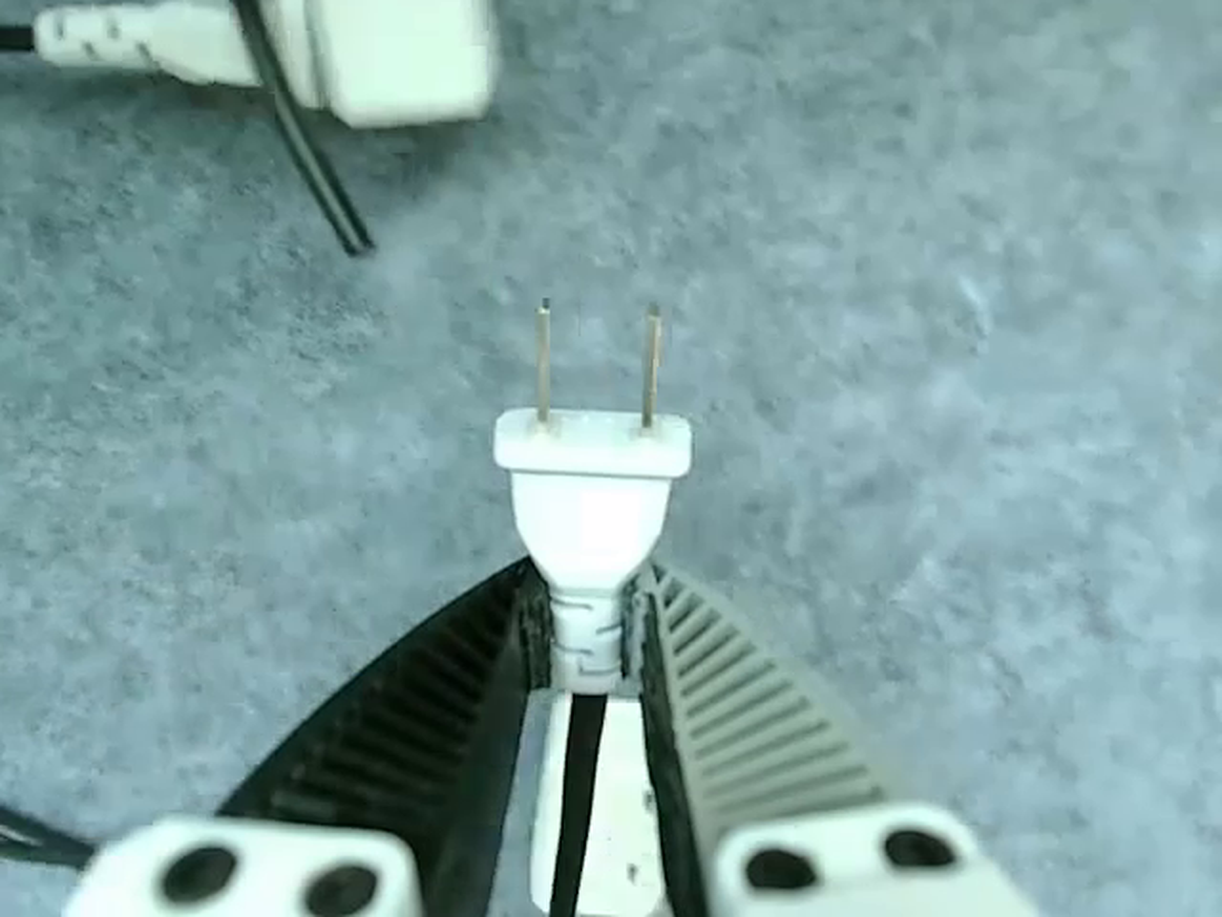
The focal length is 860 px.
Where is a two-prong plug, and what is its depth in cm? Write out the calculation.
Pixel: (594, 469)
Opposite edges: (512, 498), (667, 498)
Size in pixels = 667 - 512 = 155 px
Real size ≈ 2.0 cm
Distance from the camera = focal length * real size / size in pixels = 860 * 2.0 / 155 = 11.1 cm
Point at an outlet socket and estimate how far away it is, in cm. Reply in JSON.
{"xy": [392, 58], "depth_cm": 10.8}
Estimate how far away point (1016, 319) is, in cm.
15.2
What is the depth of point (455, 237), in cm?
14.9
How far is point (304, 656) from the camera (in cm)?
18.1
